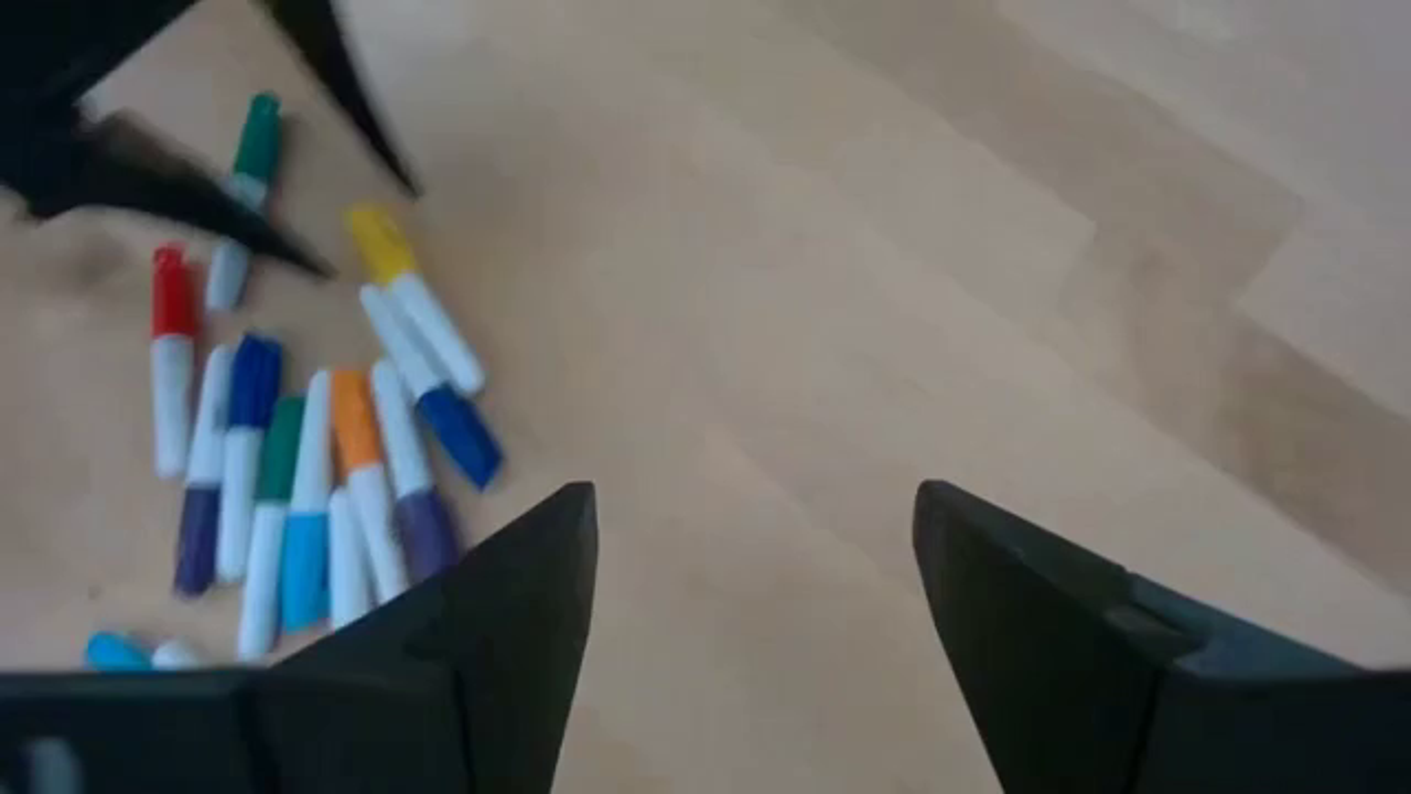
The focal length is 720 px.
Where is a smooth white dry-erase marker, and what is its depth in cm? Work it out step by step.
Position in the image: (256, 353)
Edge pixels: (230, 580), (260, 339)
Span in pixels = sqrt((260 - 230)**2 + (580 - 339)**2) = 243 px
True span ~ 8.4 cm
Distance = focal length * true span / span in pixels = 720 * 8.4 / 243 = 24.9 cm
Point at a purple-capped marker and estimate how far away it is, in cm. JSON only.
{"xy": [424, 521], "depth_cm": 23.5}
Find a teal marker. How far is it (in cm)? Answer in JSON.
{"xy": [256, 157], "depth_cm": 27.3}
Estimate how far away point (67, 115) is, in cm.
18.2
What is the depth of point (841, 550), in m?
0.229
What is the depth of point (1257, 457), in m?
0.223
